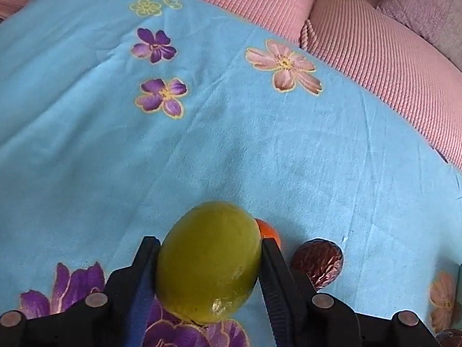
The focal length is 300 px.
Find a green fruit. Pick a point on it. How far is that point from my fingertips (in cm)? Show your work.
Where the fingertips would meet: pixel (205, 244), depth ≈ 13.1 cm
Green fruit: pixel (209, 256), depth ≈ 9.4 cm
Forward = object depth − fingertip depth = 9.4 − 13.1 = -3.7 cm
Right of the fingertips ≈ 0.2 cm
Down from the fingertips ≈ -0.5 cm
Distance = √(forward² + right² + down²) = √((-3.7)² + 0.2² + (-0.5)²) = 3.7 cm
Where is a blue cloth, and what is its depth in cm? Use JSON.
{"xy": [33, 159], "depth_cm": 17.5}
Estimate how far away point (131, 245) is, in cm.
16.9
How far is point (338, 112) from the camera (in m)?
0.278
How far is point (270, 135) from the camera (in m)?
0.239
